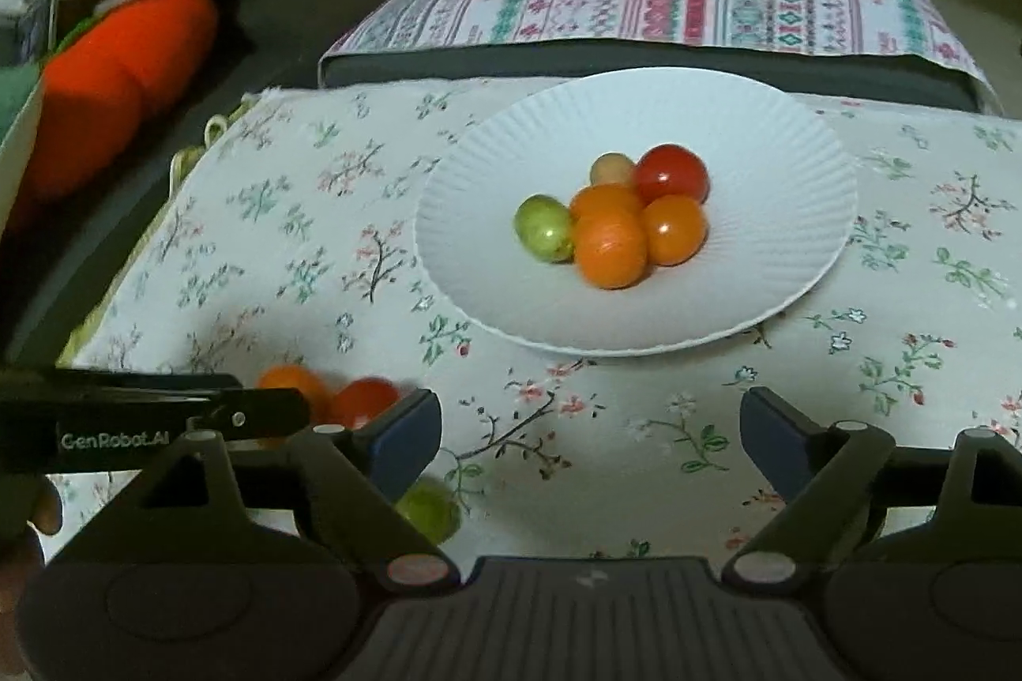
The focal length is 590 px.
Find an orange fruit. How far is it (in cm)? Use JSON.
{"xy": [675, 224], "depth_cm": 26.4}
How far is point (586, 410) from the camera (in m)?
0.236
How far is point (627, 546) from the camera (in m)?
0.190
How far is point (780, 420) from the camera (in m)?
0.108
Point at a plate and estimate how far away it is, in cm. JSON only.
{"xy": [781, 206], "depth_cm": 27.2}
